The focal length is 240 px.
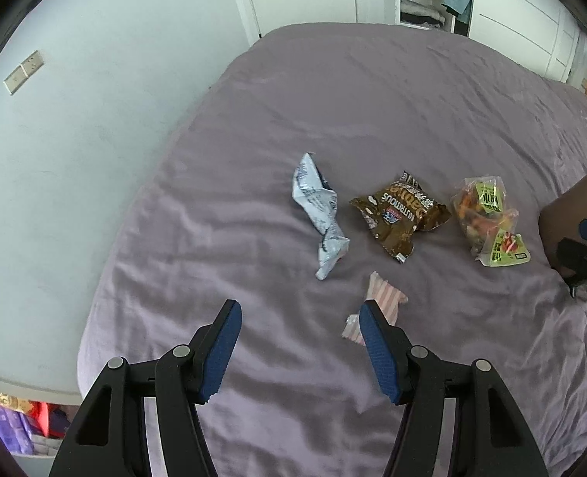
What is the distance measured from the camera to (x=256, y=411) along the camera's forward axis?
0.544 ft

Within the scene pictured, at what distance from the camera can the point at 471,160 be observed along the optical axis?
246 millimetres

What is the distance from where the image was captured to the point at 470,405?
0.046m

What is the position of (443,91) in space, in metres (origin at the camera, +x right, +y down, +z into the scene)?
(0.284, -0.283, 0.325)

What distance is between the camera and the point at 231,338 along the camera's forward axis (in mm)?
96

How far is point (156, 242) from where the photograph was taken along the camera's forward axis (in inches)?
10.44

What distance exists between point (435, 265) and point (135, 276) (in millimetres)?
340

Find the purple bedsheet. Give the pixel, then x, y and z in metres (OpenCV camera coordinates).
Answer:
(336, 110), at (0.062, -0.190, 0.313)

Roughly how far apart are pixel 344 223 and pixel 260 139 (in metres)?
0.170

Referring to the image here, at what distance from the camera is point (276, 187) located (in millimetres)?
275

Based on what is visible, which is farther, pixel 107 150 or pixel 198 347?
pixel 107 150

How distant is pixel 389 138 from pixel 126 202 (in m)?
0.986

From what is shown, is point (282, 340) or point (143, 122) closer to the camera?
point (282, 340)

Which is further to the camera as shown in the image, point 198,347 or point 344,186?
point 344,186

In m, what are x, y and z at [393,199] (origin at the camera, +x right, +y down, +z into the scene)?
(0.105, -0.042, 0.233)

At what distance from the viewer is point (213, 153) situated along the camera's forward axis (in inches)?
12.24

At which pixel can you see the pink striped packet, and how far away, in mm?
(386,297), 192 mm

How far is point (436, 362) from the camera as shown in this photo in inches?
2.51

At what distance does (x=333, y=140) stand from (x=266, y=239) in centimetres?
15.7
